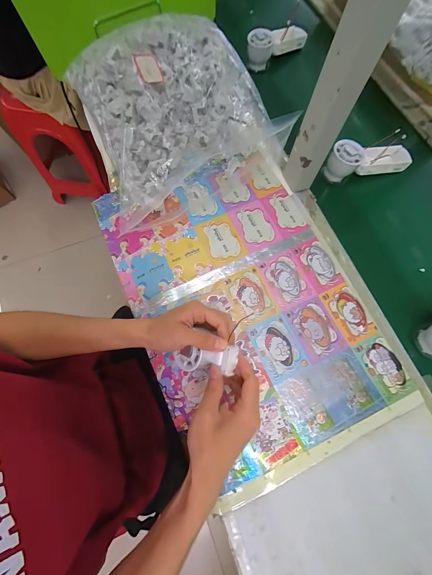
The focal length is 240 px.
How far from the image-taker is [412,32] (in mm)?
515

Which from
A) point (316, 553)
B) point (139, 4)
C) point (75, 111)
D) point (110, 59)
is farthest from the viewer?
point (75, 111)

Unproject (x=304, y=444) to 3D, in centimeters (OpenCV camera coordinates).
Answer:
(12.2, 21.7, 32.9)

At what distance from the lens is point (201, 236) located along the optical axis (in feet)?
1.402

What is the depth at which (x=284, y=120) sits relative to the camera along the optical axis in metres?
0.394

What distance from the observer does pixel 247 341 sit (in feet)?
1.230

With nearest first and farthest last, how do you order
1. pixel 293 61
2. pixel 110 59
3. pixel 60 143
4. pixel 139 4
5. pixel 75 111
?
1. pixel 110 59
2. pixel 139 4
3. pixel 293 61
4. pixel 75 111
5. pixel 60 143

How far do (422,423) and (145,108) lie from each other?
2.076 ft

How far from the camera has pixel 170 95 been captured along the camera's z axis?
419 millimetres

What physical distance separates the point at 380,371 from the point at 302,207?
29.6 centimetres

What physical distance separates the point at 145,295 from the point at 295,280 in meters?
0.250

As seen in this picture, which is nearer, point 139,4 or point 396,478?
point 396,478

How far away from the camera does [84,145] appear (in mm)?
1010

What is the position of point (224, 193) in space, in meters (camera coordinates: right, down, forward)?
(0.015, -0.170, 0.443)

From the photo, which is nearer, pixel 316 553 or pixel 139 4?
pixel 316 553

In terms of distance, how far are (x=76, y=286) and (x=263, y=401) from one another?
3.997 ft

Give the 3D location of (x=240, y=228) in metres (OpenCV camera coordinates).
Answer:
(0.042, -0.103, 0.429)

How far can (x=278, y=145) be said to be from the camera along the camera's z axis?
1.369ft

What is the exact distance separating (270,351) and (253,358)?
0.093ft

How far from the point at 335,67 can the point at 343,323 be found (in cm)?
33.1

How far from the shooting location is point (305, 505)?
0.311 metres

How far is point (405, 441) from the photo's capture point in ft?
1.095

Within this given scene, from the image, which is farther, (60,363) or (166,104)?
(166,104)
